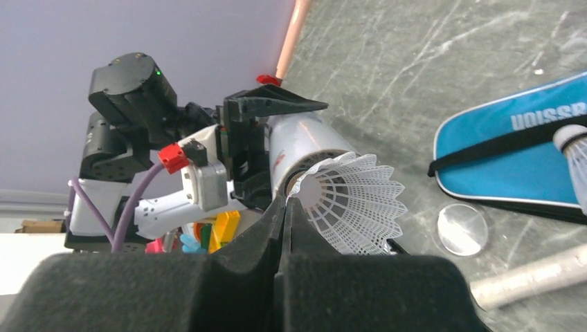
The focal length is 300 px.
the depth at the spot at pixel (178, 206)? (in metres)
The spot at pixel (178, 206) sits about 0.510 m away.
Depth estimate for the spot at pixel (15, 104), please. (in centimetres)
Roughly 56.3 cm from the viewpoint.
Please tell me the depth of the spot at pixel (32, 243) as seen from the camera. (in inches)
Depth: 118.5 in.
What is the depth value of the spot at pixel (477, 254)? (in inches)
I'd say 13.0 in.
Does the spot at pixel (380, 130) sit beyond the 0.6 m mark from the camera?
no
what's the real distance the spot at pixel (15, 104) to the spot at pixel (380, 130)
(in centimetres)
roughly 67.3 cm
